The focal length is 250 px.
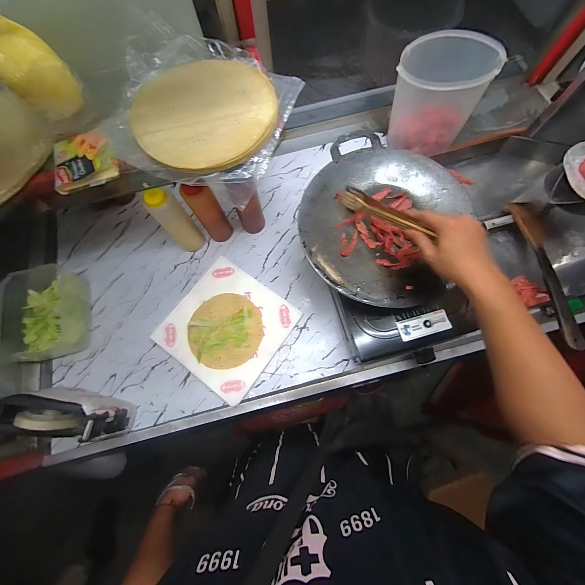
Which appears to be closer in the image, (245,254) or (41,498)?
(245,254)

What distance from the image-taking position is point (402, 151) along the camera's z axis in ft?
1.71

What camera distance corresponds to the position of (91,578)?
98.0cm

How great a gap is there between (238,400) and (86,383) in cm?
35.2

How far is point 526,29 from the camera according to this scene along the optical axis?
0.75 meters

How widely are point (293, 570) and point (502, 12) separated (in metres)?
1.42

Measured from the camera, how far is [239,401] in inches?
20.84

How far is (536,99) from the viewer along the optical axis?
0.73 m

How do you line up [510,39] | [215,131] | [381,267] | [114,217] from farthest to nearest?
[510,39]
[114,217]
[381,267]
[215,131]

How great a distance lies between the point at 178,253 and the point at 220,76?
1.287 feet

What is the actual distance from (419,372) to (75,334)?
1612 mm

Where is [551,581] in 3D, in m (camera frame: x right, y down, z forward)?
(0.188, 0.210, 0.184)

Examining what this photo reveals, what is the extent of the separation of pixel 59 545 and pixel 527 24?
229.9cm

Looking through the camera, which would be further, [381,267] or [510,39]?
[510,39]

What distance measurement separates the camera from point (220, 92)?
39.9cm

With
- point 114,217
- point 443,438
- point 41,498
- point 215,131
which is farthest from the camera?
point 443,438

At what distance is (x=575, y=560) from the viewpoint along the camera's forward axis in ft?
0.65

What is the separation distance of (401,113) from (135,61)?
57.6 cm

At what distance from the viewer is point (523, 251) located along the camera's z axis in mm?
566

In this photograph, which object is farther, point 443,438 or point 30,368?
point 443,438

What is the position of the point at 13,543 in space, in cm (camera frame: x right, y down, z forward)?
(-88.0, 79.3, 79.8)

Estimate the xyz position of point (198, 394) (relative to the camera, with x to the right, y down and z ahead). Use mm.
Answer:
(-202, 219, 546)

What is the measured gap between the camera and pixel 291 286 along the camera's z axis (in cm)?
61.5
